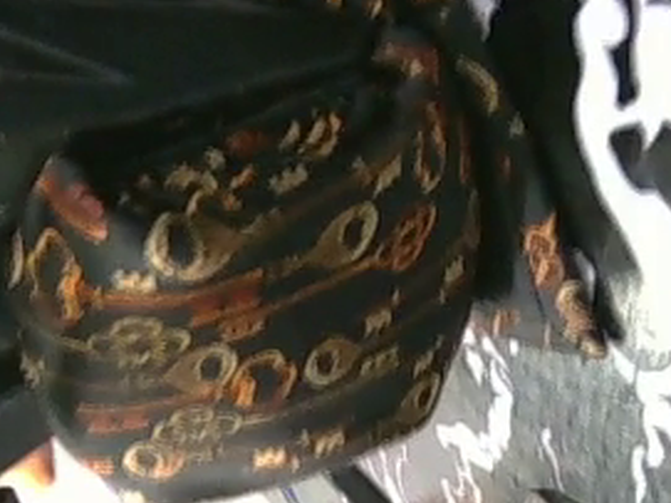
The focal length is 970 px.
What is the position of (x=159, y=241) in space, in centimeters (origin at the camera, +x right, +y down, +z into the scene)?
(-2.1, -0.1, 11.4)

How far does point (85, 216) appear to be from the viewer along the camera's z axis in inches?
4.58

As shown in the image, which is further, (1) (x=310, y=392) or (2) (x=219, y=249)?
(1) (x=310, y=392)

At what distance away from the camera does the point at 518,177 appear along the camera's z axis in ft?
0.460

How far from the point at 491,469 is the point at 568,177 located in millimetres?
99

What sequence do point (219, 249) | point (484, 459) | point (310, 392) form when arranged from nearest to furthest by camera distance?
point (219, 249) < point (310, 392) < point (484, 459)

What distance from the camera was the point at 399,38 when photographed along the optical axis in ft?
0.466

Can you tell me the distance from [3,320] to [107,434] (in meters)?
0.036

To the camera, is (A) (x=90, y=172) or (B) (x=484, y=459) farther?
(B) (x=484, y=459)

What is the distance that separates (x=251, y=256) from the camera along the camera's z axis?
0.390 ft

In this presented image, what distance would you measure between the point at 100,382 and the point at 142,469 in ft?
0.063

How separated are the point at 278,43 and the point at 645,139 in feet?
0.182

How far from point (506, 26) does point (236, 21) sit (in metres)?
0.042

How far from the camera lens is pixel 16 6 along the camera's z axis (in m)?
0.160

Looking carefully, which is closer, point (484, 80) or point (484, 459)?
point (484, 80)

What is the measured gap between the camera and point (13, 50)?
0.147m

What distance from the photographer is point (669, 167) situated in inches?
4.71

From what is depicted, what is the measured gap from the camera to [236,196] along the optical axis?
11.9 cm

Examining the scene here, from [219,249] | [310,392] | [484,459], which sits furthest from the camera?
[484,459]

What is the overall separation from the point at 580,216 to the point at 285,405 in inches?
1.94

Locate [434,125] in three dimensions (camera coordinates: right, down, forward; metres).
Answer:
(0.013, -0.017, 0.135)

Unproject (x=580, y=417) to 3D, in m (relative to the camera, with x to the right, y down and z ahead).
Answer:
(0.043, 0.029, 0.170)

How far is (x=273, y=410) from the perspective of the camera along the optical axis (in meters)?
0.136
